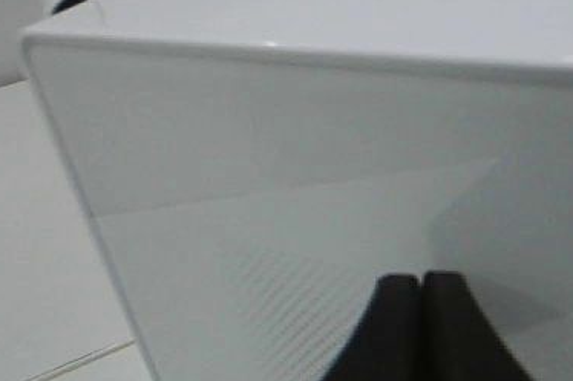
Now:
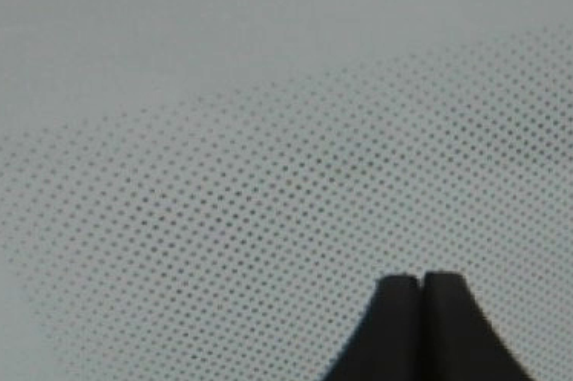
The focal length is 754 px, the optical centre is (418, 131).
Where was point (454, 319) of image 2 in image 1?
on the gripper
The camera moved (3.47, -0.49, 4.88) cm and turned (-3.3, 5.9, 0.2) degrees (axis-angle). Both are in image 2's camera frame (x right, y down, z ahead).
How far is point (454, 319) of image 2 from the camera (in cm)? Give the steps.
Same point in image 1: it moves with the camera, so can't triangulate
Depth by eye ≈ 10.0 cm
